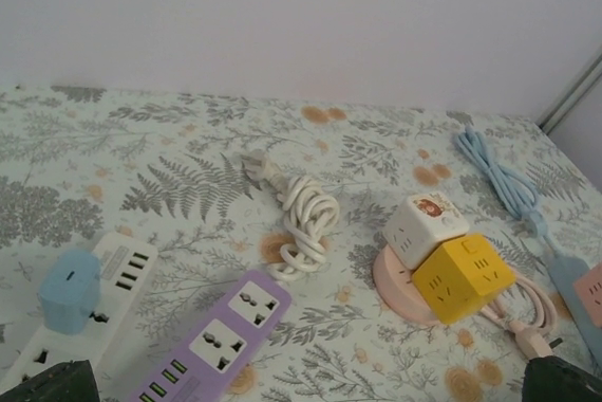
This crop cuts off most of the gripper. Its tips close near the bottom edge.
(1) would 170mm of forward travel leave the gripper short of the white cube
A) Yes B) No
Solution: A) Yes
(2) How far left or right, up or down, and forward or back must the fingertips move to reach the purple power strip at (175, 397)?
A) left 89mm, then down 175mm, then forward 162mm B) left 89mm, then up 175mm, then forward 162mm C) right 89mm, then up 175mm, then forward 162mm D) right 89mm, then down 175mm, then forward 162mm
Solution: A) left 89mm, then down 175mm, then forward 162mm
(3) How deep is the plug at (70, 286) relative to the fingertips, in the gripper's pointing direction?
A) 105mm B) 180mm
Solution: B) 180mm
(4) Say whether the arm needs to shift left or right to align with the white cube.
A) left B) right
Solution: B) right
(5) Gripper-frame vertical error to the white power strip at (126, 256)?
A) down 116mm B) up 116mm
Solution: A) down 116mm
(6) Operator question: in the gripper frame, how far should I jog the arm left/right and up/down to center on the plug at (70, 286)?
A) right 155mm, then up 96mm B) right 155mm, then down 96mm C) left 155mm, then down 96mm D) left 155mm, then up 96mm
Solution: C) left 155mm, then down 96mm
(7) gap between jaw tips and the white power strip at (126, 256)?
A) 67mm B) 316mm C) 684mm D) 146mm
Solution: B) 316mm
